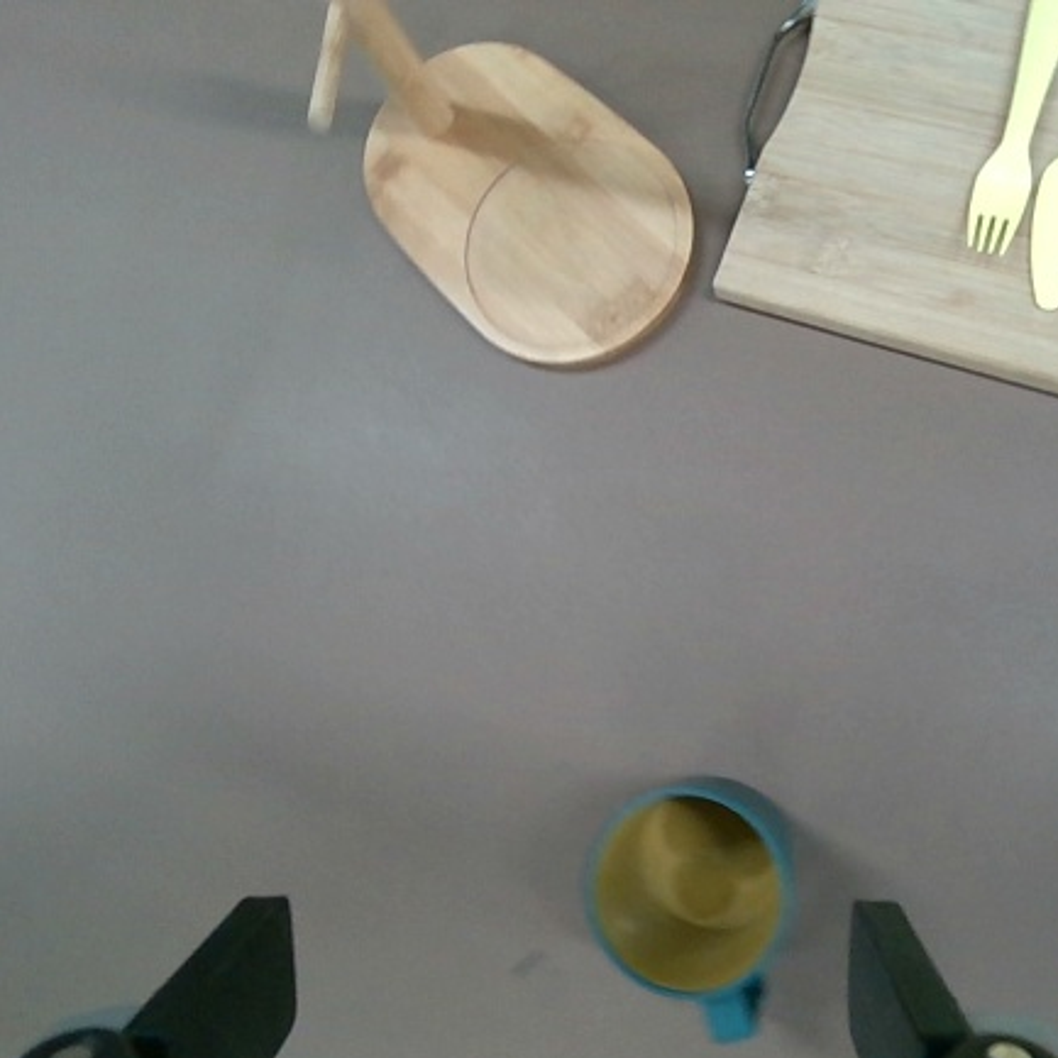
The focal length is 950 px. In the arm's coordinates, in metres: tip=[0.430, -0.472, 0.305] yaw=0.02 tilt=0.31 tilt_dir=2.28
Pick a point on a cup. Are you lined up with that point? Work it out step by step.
Cup: pixel (690, 885)
Spot straight below the gripper: (738, 817)
Gap right in the image ≈ -0.024 m
Gap up in the image ≈ -0.032 m
Image right, in the arm's axes = (cos(yaw), sin(yaw)) = (cos(0.02), sin(0.02)) = (1.000, 0.020)
Image up, in the arm's axes = (-sin(yaw), cos(yaw)) = (-0.020, 1.000)
Move = gap right × image right + gap up × image up = -0.024 × (1.000, 0.020) + (-0.032) × (-0.020, 1.000) = (-0.023, -0.032) m
Target = tip + move = (0.430, -0.472) + (-0.023, -0.032) = (0.407, -0.504) m
Length of the move = √((-0.023)² + (-0.032)²) = 0.039 m
Lined up (within 0.02 m)? 0.039 ≥ 0.02, so no
